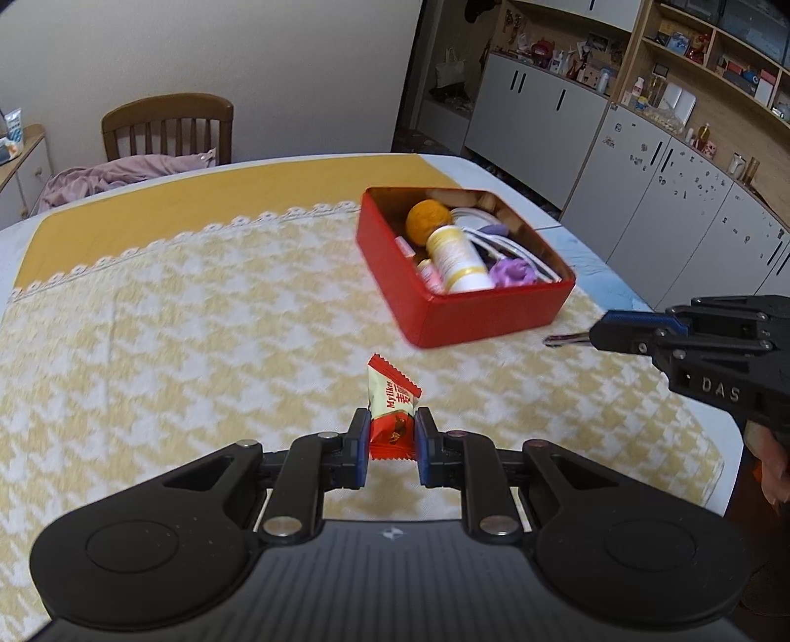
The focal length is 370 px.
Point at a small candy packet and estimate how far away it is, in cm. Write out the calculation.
Position in the image: (393, 395)
Edge pixels: (369, 406), (414, 406)
Size in the image = 414 - 369 = 45 px
True size: about 2.0 cm
Depth = focal length * true size / size in the image = 370 * 2.0 / 45 = 16.4 cm
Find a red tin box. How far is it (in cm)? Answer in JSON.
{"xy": [429, 319], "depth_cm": 30.1}
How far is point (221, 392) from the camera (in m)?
0.260
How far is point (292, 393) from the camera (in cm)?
27.4
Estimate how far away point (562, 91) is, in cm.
173.3
